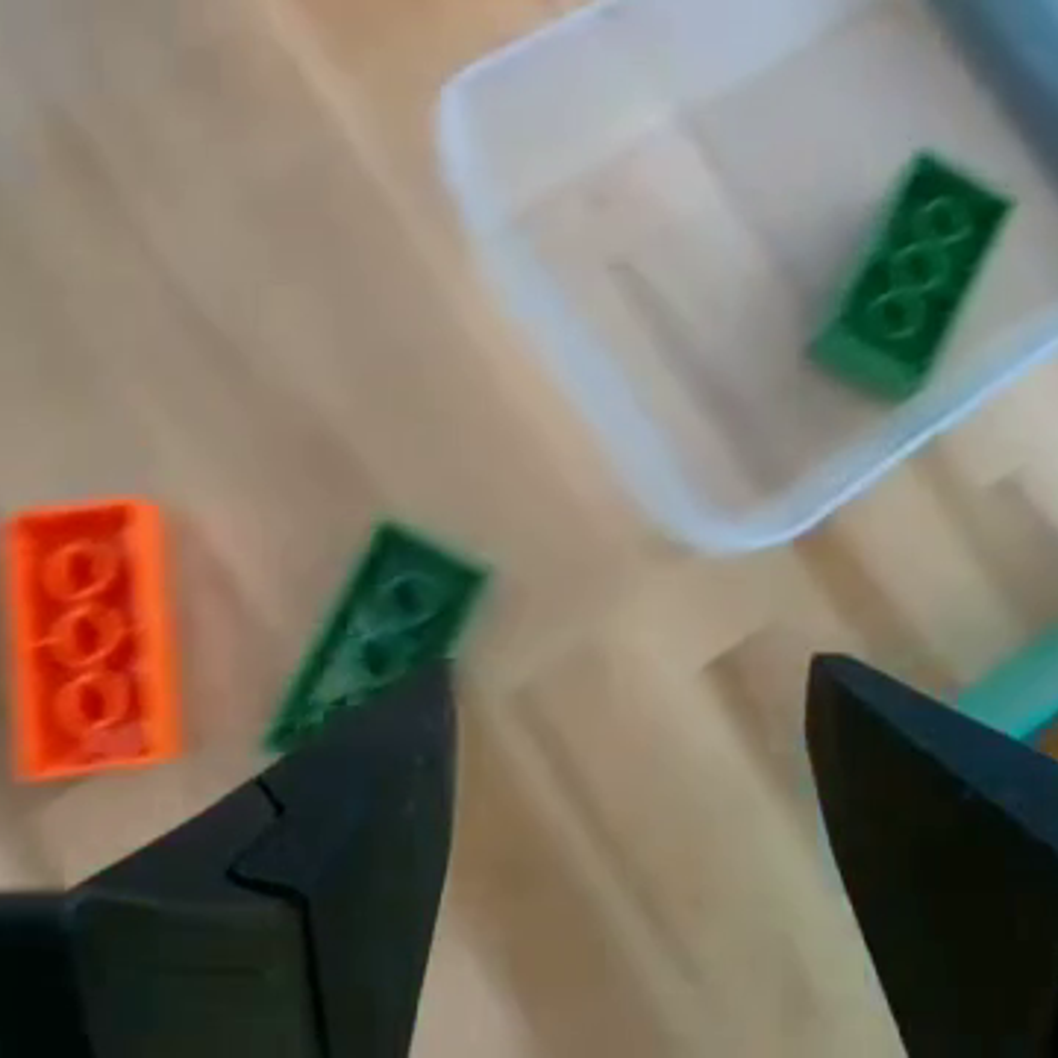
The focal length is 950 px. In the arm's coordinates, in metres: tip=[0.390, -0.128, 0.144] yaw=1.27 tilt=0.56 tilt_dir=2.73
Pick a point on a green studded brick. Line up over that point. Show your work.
Green studded brick: pixel (377, 624)
Going straight down, the gripper lands at: (552, 707)
Gap right in the picture ≈ -0.045 m
Gap up in the picture ≈ 0.020 m
Picture right, in the arm's axes = (cos(yaw), sin(yaw)) = (cos(1.27), sin(1.27)) = (0.296, 0.955)
Picture up, in the arm's axes = (-sin(yaw), cos(yaw)) = (-0.955, 0.296)
Move = gap right · picture right + gap up · picture up = -0.045 · (0.296, 0.955) + 0.020 · (-0.955, 0.296) = (-0.032, -0.037) m
New position = tip + move = (0.390, -0.128) + (-0.032, -0.037) = (0.358, -0.165) m
Distance to move = √((-0.032)² + (-0.037)²) = 0.049 m
Already lined up (within 0.02 m)? 0.049 ≥ 0.02, so no
